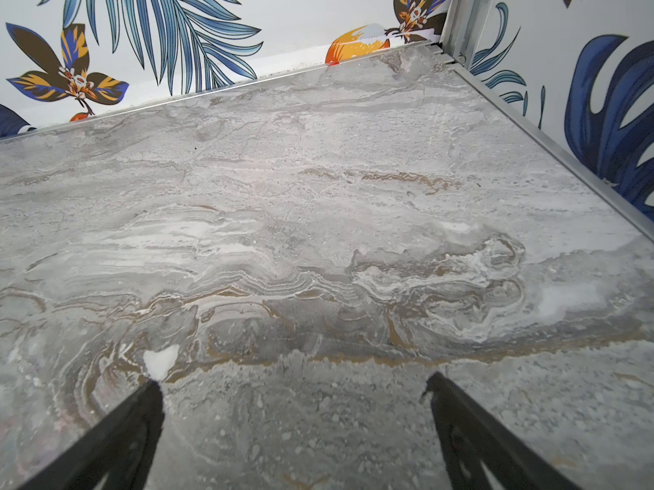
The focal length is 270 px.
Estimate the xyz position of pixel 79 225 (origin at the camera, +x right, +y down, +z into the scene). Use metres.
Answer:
(-0.210, -0.015, 0.212)

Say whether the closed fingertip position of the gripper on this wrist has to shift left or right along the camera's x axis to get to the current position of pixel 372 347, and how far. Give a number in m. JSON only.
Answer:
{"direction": "right", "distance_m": 0.032}

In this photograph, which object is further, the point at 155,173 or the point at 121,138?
the point at 121,138

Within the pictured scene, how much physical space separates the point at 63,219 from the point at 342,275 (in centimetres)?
24.6

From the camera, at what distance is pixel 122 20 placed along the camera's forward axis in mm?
301

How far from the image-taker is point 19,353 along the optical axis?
15.2 cm

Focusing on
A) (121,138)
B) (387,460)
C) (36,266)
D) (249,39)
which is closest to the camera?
(387,460)

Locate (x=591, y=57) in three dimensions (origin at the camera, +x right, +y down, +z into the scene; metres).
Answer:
(0.220, -0.147, 0.251)

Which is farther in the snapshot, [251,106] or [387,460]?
[251,106]

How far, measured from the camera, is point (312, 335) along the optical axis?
6.07 inches

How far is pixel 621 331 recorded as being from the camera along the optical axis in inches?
5.95

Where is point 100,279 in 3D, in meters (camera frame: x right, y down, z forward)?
(-0.162, 0.023, 0.180)

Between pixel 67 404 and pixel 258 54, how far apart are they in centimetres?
39.3

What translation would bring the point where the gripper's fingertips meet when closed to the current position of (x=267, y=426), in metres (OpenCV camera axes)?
(-0.019, 0.032, 0.034)

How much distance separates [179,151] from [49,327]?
175mm

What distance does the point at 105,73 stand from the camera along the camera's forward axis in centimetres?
33.2

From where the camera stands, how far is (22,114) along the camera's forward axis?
1.115 feet

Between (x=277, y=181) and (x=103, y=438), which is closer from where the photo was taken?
(x=103, y=438)

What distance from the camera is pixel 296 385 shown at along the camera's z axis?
140mm

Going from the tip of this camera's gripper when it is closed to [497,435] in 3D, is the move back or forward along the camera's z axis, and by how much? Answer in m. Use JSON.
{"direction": "back", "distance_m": 0.023}

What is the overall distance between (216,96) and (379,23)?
0.233 metres

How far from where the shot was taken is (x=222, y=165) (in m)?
0.246

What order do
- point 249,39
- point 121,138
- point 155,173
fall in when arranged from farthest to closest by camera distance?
point 249,39
point 121,138
point 155,173

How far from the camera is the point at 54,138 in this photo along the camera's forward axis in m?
0.296

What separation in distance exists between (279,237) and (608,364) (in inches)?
7.16

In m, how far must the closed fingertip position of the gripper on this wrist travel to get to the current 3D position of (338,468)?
0.051

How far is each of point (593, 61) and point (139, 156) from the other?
419 mm
